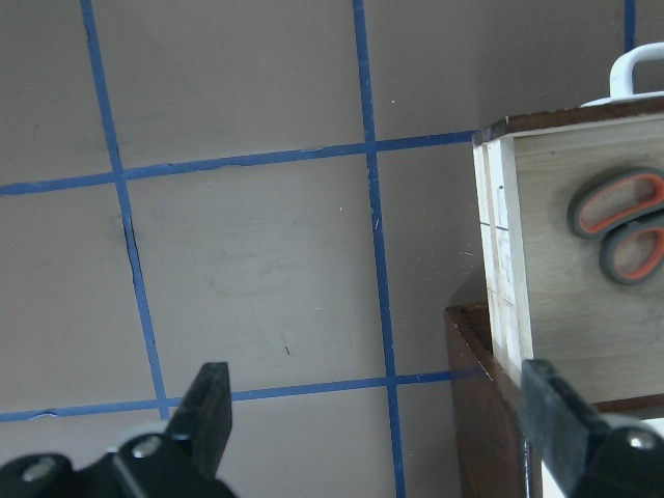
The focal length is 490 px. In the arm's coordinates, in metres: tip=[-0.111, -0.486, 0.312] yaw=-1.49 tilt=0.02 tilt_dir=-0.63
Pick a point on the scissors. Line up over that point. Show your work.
Scissors: at (618, 206)
Going straight down, the gripper lands at: (355, 227)
Offset right in the image ≈ 0.182 m
Offset up in the image ≈ 0.028 m
Image right, in the arm's axes = (cos(yaw), sin(yaw)) = (cos(-1.49), sin(-1.49)) = (0.081, -0.997)
Image up, in the arm's axes = (-sin(yaw), cos(yaw)) = (0.997, 0.081)
Move = offset right × image right + offset up × image up = 0.182 × (0.081, -0.997) + 0.028 × (0.997, 0.081) = (0.043, -0.179) m
New position = tip + move = (-0.111, -0.486) + (0.043, -0.179) = (-0.068, -0.665) m
Length of the move = √(0.043² + (-0.179)²) = 0.184 m
Lined up to begin with (within 0.02 m)? 0.184 ≥ 0.02, so no
